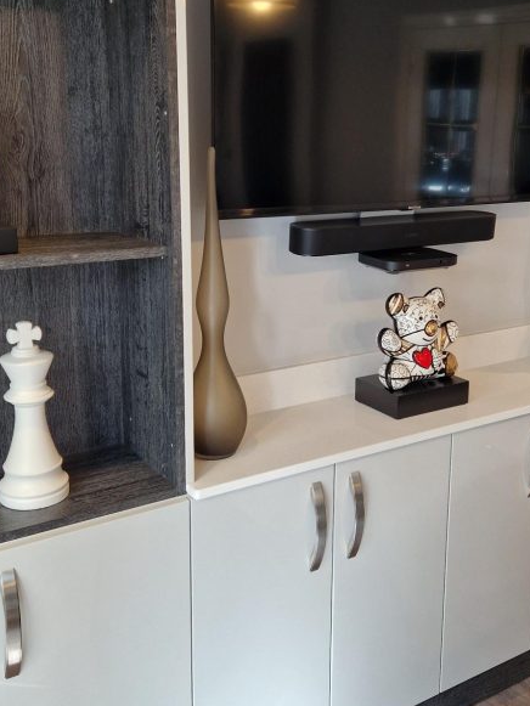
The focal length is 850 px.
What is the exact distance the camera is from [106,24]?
173 cm

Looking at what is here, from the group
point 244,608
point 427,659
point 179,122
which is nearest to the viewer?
point 179,122

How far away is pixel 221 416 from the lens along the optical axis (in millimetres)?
1826

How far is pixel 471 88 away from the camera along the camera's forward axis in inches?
84.1

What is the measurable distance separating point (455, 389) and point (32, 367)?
1.07 meters

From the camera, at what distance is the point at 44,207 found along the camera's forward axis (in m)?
1.77

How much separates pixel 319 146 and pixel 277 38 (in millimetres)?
260

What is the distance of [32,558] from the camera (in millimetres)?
1569

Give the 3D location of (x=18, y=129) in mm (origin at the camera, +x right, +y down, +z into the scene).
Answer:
(-494, -451, 1713)

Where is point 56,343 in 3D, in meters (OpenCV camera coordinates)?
(-0.44, -0.02, 1.84)

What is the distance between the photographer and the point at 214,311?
1.80m

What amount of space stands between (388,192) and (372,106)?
218 mm

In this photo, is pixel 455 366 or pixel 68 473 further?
pixel 455 366

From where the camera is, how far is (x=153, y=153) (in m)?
1.62

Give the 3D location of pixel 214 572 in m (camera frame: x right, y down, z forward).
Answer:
(-0.10, 0.45, 1.79)

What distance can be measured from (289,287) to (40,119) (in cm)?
75

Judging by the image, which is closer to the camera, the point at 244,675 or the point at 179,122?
the point at 179,122

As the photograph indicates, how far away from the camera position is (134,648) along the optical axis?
172 cm

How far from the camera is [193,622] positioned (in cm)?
178

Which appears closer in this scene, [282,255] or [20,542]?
[20,542]

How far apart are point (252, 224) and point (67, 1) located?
0.65 metres

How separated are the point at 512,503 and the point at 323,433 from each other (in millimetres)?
596

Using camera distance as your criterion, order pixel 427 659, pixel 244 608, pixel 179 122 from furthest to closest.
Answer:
pixel 427 659 > pixel 244 608 > pixel 179 122
